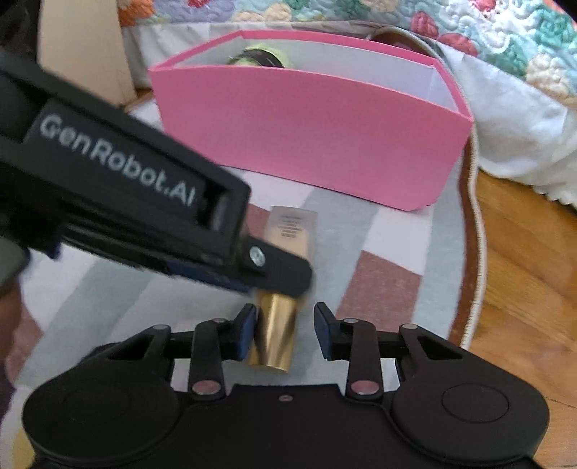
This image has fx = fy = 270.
the depth at the pink box at 307,137? (Unit: inches) Its depth is about 7.9 inches.
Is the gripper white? No, the gripper is black.
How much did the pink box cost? I can't tell the box's price from a photo.
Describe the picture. A black gripper is around a shiny gold and silver cylindrical object on a patterned rug, with an open pink box behind it and a colourful quilted fabric in the background.
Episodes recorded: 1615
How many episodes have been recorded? 1615 episodes have been recorded.
How far is the point at 277,331 from me, looking through this camera? (Unit: inches) The camera is 4.7 inches from the point at 277,331.
I'm trying to figure out if pixel 159,82 or pixel 473,178 is closer to the camera. Which? Should be pixel 159,82.
For pixel 151,69 and pixel 381,55, which is farther from the camera? The more distant is pixel 381,55.
